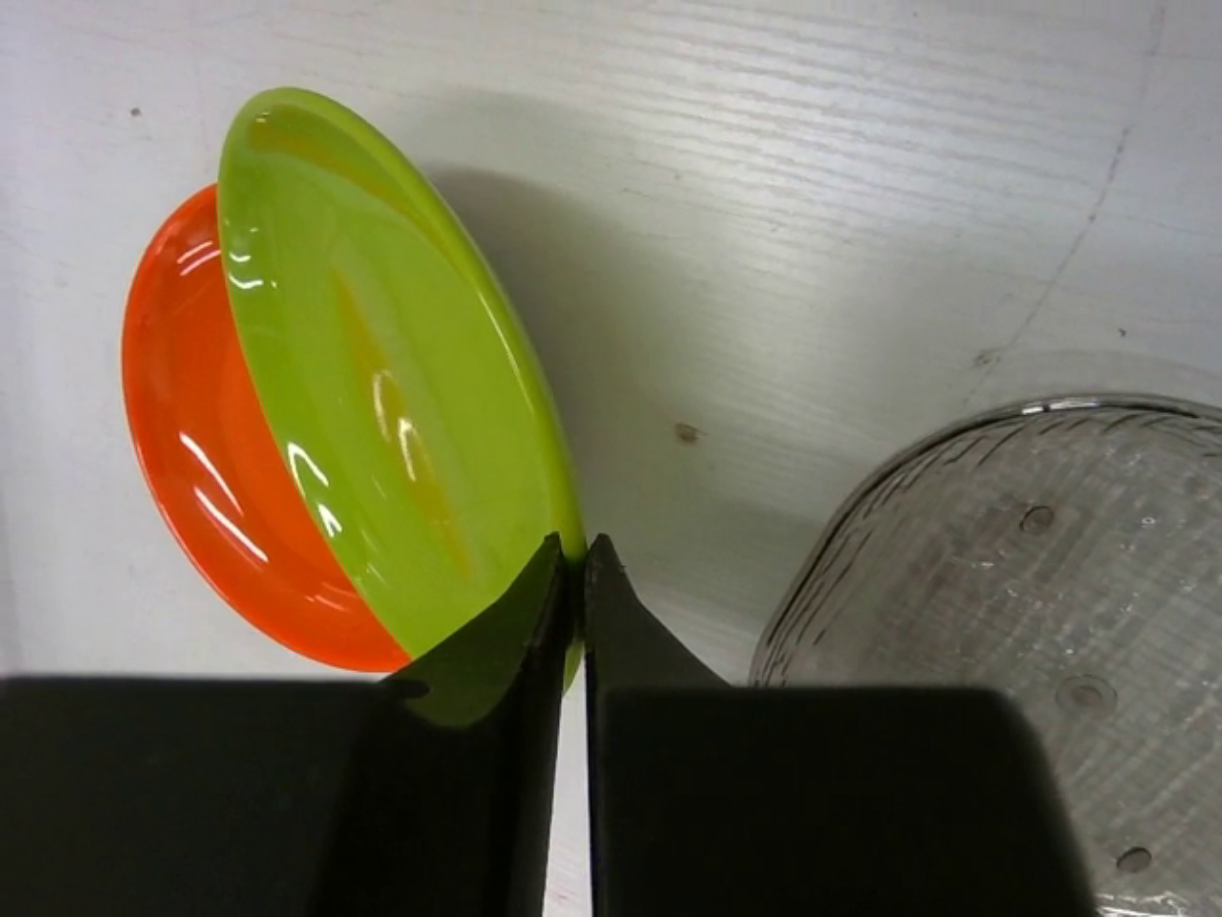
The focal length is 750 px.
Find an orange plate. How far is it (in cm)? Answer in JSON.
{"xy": [218, 478], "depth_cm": 25.4}
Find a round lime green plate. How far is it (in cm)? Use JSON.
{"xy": [401, 386], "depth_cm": 19.8}
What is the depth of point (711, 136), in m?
0.17
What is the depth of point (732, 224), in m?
0.18
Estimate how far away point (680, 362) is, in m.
0.19
